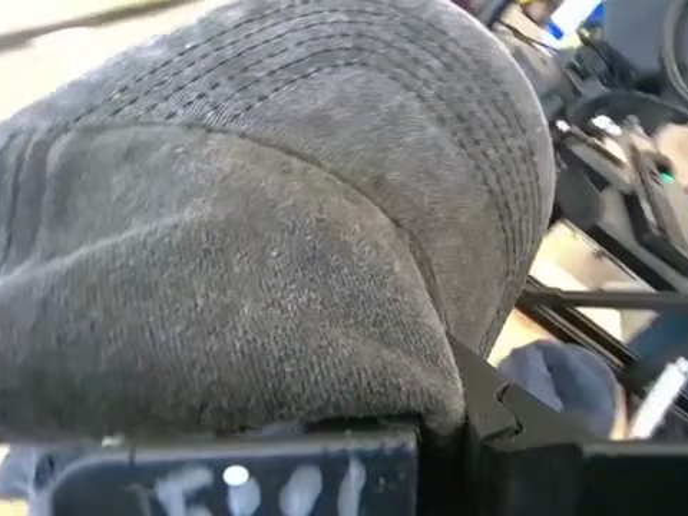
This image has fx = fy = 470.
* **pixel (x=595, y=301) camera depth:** 24.6 in.
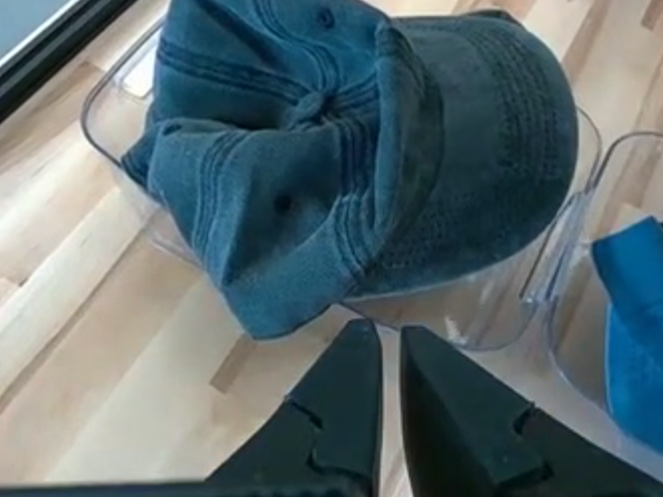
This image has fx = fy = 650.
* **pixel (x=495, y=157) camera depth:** 11.9 in.
